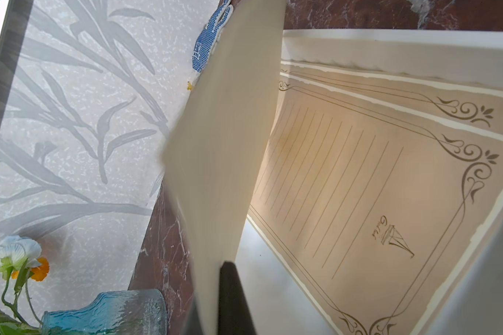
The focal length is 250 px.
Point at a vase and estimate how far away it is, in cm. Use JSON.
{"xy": [119, 326], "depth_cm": 40.8}
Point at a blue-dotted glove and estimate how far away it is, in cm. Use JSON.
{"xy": [207, 39], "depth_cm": 55.7}
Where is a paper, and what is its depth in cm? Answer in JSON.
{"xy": [386, 188], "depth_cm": 20.6}
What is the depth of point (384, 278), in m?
0.19
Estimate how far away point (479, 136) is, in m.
0.16
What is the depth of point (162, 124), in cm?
64.4
